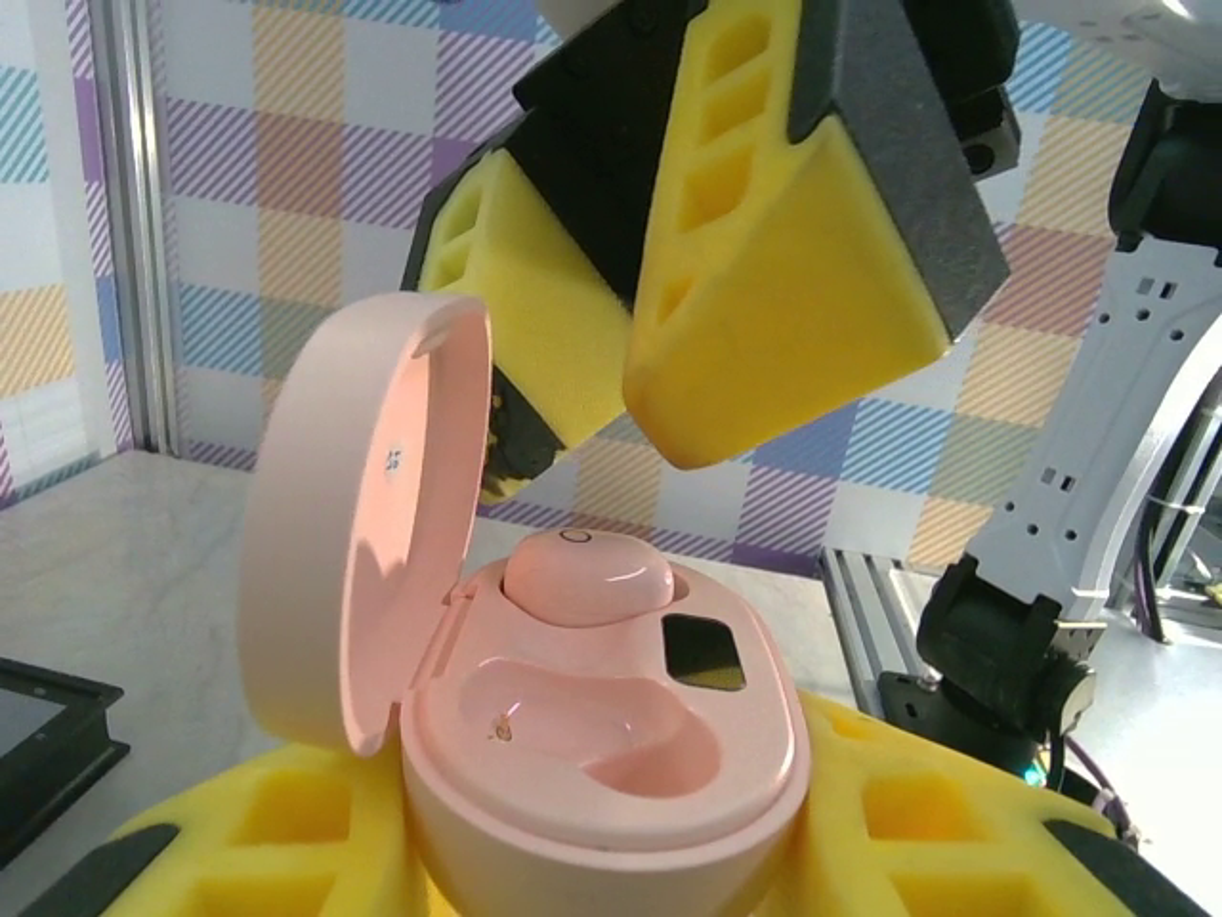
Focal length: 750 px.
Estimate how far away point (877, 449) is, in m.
0.735
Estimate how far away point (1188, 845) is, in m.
0.463
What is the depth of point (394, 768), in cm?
6.9
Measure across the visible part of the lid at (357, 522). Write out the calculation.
Real size ≈ 4.0 cm
Endpoints: (316, 744), (401, 294)
Apparent size = √((401 - 316)² + (744 - 294)²) = 458 px
